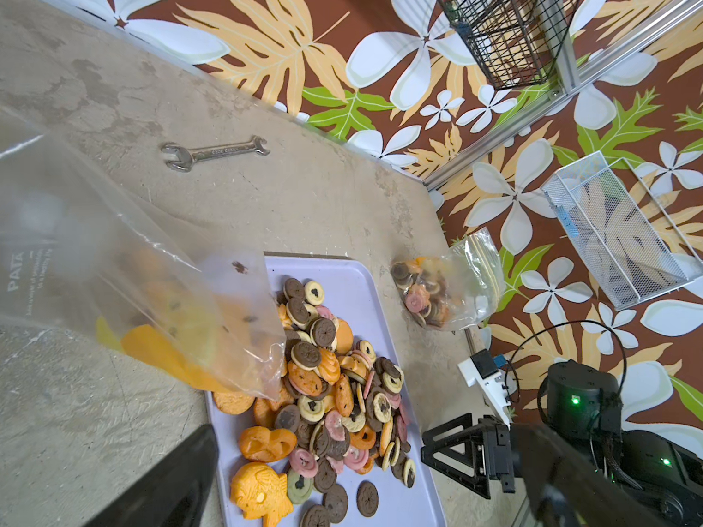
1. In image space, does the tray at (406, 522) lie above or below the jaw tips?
Below.
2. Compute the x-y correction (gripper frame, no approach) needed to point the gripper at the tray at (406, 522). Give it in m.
0.042 m to the right, then 0.340 m down.
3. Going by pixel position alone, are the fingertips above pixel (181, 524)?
Yes.
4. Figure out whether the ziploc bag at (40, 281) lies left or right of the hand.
Left.
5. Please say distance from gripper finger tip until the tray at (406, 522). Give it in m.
0.371 m.
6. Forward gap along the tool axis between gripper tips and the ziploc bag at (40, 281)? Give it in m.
0.130 m.
